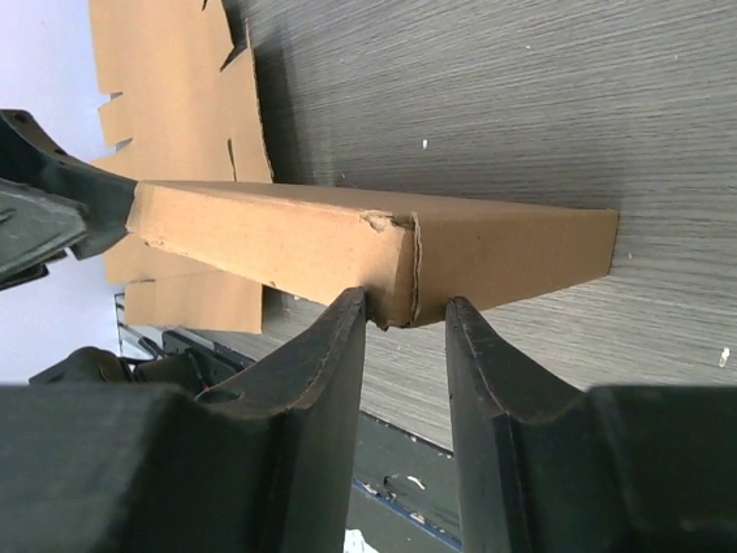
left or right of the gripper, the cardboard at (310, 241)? Left
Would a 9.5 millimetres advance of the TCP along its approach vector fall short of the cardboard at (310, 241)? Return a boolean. True
